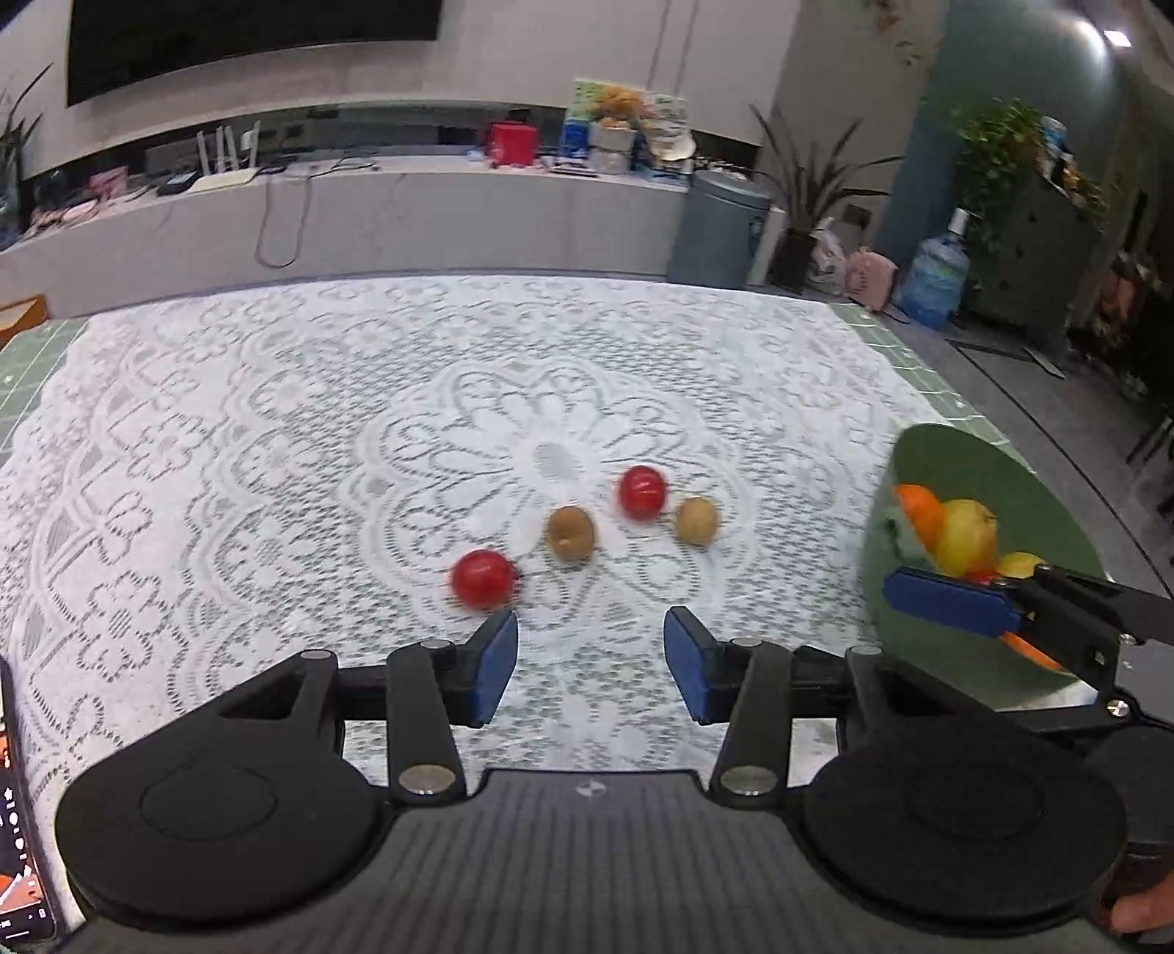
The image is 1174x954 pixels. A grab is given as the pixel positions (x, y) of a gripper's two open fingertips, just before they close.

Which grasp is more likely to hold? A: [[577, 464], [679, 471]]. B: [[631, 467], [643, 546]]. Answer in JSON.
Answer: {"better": "B", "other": "misses"}

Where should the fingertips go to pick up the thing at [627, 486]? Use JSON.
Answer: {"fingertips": [[583, 496], [688, 500]]}

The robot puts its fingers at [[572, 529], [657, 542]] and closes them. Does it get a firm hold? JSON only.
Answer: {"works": false, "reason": "finger_hits_object"}

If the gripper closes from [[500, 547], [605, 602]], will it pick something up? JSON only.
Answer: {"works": false, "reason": "misses"}

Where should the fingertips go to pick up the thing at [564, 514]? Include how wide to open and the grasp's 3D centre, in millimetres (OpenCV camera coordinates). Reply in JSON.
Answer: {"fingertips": [[524, 534], [611, 553]], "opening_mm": 47, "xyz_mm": [-11, 29, 287]}

